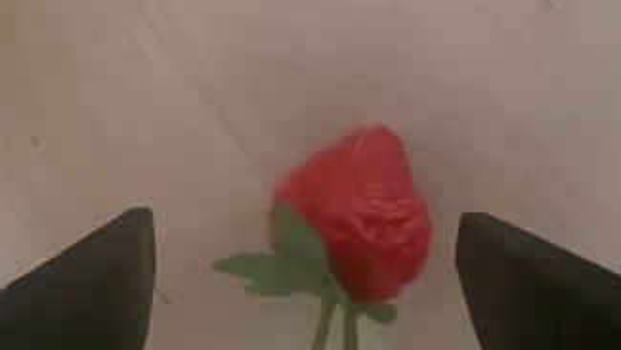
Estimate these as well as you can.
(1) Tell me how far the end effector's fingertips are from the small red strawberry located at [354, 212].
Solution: around 0.9 centimetres
